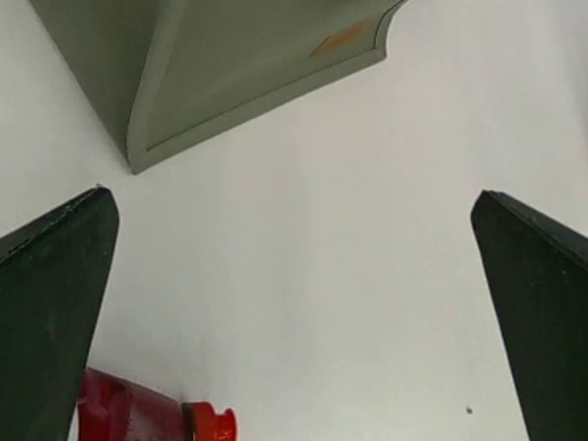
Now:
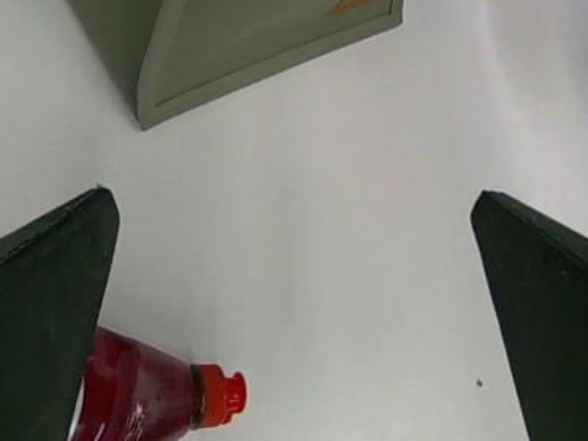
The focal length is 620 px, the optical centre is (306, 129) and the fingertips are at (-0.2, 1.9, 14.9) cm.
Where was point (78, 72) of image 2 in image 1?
[71, 119]
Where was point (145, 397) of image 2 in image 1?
[137, 437]
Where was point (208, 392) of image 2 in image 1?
[199, 430]
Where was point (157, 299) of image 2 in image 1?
[150, 338]
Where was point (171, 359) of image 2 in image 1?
[163, 398]
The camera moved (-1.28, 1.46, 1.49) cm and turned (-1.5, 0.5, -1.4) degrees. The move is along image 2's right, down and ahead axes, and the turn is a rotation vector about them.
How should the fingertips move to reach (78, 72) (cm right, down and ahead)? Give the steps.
Match in image 1: (71, 119)
Lens distortion: small
With the camera's turn undone = (71, 119) rotated by (1.5, -0.5, 1.4) degrees = (65, 97)
Disparity in y = 97 − 72 = 25 px
Pixels from centre = 97 − 129 = -32 px
Depth = (focal length × move down − pixels from centre × move ahead) / disparity = (620 × 1.46 − (-32) × 1.49) / 25 = (905.2 − (-47.68)) / 25 = 952.88 / 25 = 38.1 cm
Right of the camera = (x − centre x) × depth / focal length = (78 − 306) × 38.1 / 620 = -14.0 cm
Down from the camera = (y − centre y) × depth / focal length = (72 − 129) × 38.1 / 620 = -3.5 cm
Offset = (right, down, depth) − fingertips = (-14.0, -3.5, 38.1) − (-0.2, 1.9, 14.9) = (-13.8, -5.4, 23.2) cm
Would closing now pinch that exact spot? no
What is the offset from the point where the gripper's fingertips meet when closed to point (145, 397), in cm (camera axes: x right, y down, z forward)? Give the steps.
Match in image 1: (137, 437)
Lens distortion: small
With the camera's turn undone = (137, 437) rotated by (1.5, -0.5, 1.4) degrees = (126, 414)
Disparity in x = 126 − 145 = -19 px
Pixels from centre = 126 − 306 = -180 px
Depth = (focal length × move right − pixels from centre × move ahead) / disparity = (620 × (-1.28) − (-180) × 1.49) / (-19) = (-793.6 − (-268.2)) / (-19) = -525.4 / (-19) = 27.7 cm
Right of the camera ≈ -7.3 cm
Down from the camera ≈ 12.1 cm
Offset = (right, down, depth) − fingertips = (-7.3, 12.1, 27.7) − (-0.2, 1.9, 14.9) = (-7.1, 10.2, 12.8) cm
Would closing now pinch that exact spot? no
